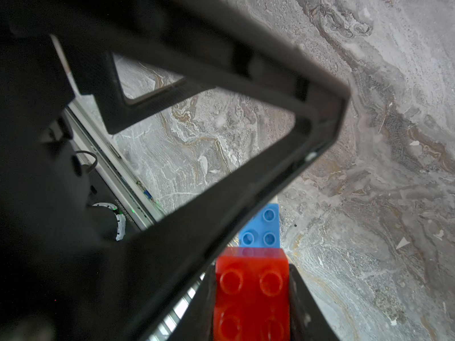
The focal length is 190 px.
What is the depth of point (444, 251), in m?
0.26
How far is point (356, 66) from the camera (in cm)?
30.0
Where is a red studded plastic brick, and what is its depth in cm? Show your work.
Pixel: (251, 297)
Edges: (216, 294), (289, 294)
Size in pixels = 289 - 216 = 73 px
Physical size ≈ 2.9 cm
Distance from the camera = focal length * physical size / size in pixels = 190 * 2.9 / 73 = 7.5 cm
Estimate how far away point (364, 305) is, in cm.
25.4
